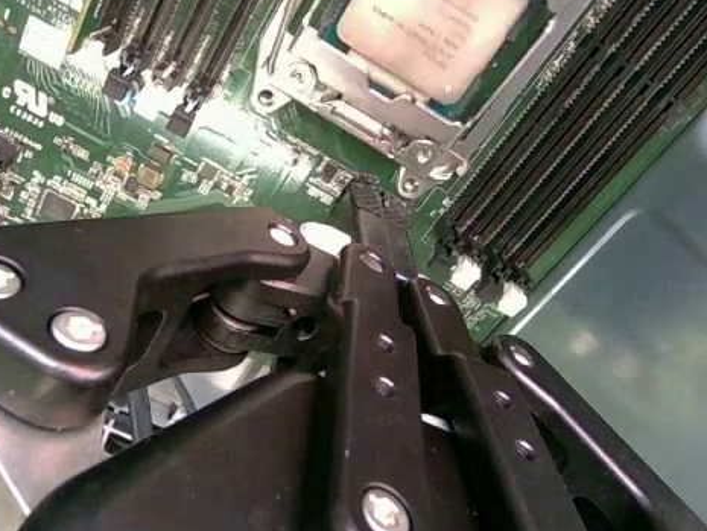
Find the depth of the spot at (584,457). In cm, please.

It's 10.6 centimetres away.

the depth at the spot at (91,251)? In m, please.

Its depth is about 0.081 metres.

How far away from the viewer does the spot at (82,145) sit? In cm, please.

Its depth is about 19.5 centimetres.

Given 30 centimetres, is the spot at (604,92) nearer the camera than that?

yes

